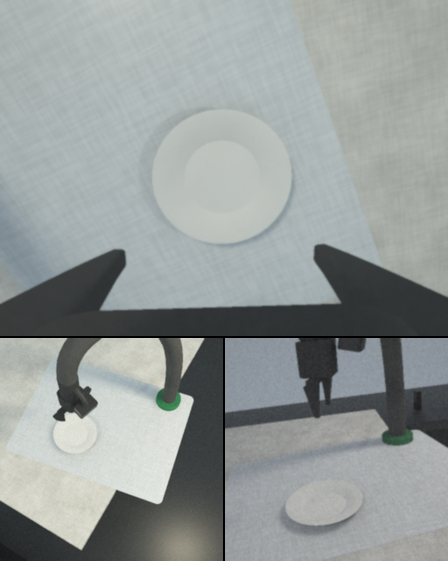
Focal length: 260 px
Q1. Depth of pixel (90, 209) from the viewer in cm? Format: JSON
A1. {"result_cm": 30.1}

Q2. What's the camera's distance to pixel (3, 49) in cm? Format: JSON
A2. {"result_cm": 25.9}

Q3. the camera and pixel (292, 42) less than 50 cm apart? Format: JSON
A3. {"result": true}

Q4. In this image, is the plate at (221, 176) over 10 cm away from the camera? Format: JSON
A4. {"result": true}

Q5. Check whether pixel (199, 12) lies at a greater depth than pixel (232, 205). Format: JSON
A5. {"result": false}

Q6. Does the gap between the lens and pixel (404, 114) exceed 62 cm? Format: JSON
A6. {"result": false}

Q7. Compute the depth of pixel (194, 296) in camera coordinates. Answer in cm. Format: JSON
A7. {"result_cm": 33.2}

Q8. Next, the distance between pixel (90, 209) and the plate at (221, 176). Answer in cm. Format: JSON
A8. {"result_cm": 15.9}

